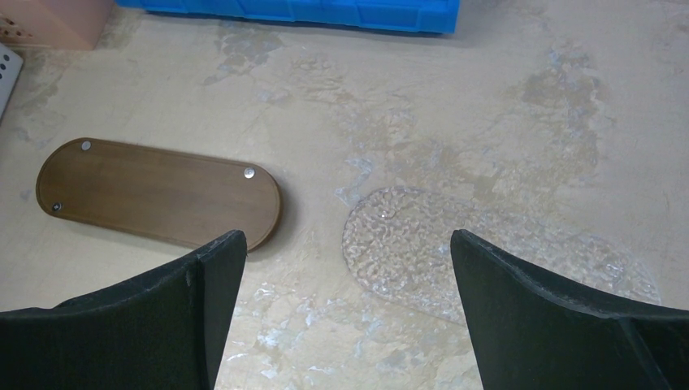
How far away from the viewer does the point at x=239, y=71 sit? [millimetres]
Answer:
It's 453 millimetres away.
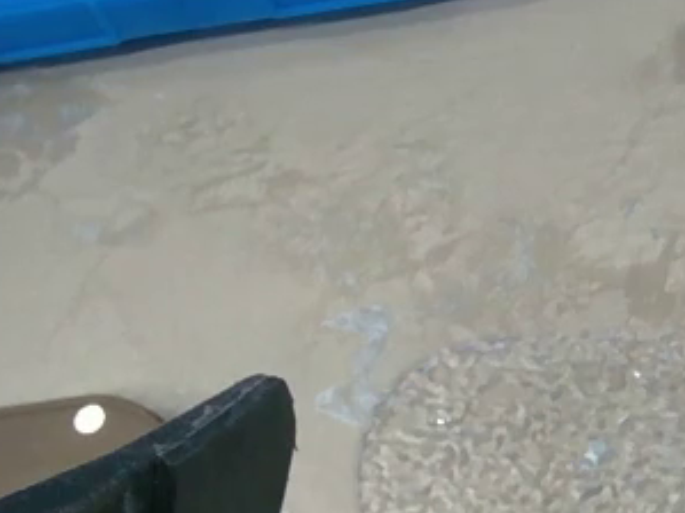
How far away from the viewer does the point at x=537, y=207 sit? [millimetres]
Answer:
It's 466 millimetres away.
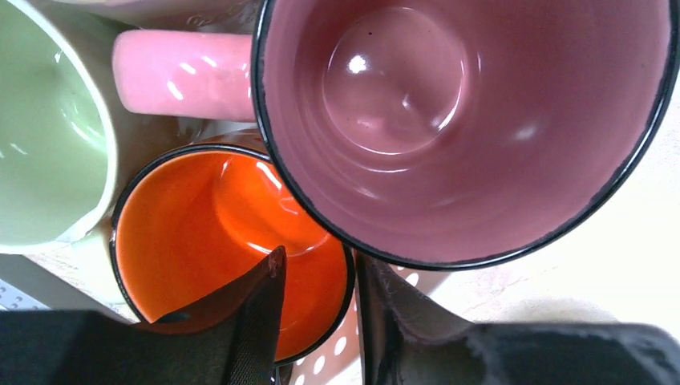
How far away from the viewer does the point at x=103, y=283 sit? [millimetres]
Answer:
It's 133 millimetres away.
